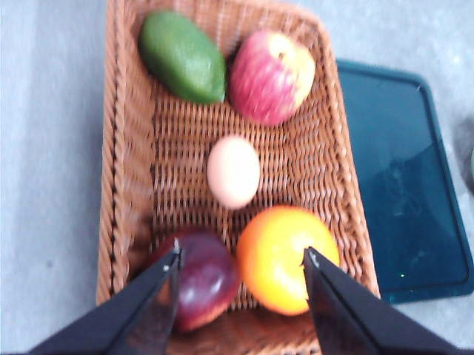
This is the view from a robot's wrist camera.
Going left to right through the image, is the red apple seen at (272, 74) the first of the red apple and the green fruit seen at (176, 51) you would count? Format: JSON
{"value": "no"}
If the red apple is tapped gently on its right side as the camera sees it, so it shifts a bit, are the green fruit seen at (176, 51) and the red apple further apart or closer together afterwards? Format: JSON
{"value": "closer together"}
